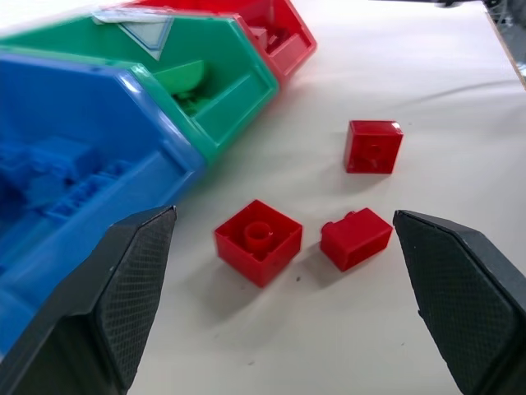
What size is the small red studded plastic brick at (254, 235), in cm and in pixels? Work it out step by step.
Actual size: about 3.6 cm
Edges: (233, 217), (287, 264)
Size in pixels = sqrt((287 - 233)^2 + (264 - 217)^2) = 72 px
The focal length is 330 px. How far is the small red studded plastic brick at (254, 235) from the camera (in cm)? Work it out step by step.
Distance from the camera = focal length * actual size / size in pixels = 330 * 3.6 / 72 = 16.5 cm
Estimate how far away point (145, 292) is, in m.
0.08
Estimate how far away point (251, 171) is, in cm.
23.3
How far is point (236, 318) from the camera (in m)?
0.15
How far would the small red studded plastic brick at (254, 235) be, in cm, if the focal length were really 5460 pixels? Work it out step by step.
Distance from the camera = focal length * actual size / size in pixels = 5460 * 3.6 / 72 = 273.0 cm
